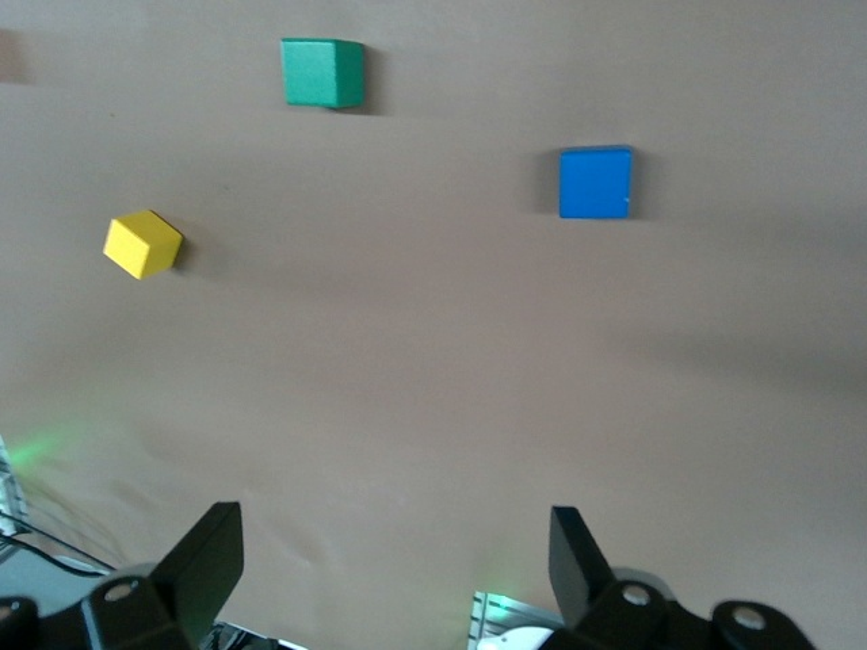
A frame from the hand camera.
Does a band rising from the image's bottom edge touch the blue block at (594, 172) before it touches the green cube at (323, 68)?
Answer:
yes
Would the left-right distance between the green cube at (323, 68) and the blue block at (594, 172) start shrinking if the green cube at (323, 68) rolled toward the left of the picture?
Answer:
no
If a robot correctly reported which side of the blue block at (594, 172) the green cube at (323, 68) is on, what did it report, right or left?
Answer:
left
